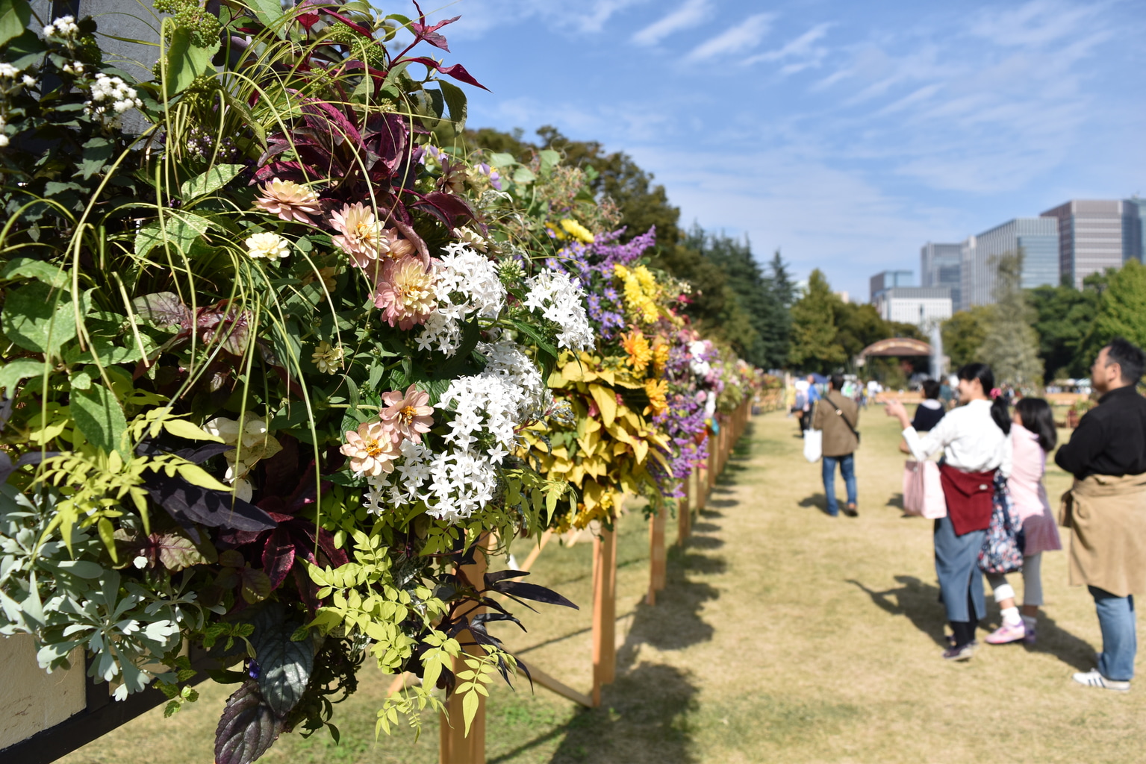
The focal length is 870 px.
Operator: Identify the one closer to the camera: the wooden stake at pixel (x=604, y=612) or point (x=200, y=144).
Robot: point (x=200, y=144)
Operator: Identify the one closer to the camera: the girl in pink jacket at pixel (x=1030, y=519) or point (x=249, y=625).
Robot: point (x=249, y=625)
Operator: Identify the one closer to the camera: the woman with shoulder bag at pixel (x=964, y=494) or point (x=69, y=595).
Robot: point (x=69, y=595)
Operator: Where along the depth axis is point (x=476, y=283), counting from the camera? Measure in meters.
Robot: 1.60 m
